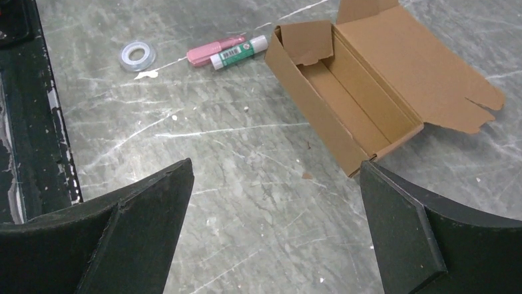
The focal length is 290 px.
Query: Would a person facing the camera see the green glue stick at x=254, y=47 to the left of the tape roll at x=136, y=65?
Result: Yes
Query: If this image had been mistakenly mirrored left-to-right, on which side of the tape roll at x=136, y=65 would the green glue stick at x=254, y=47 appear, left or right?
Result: Left
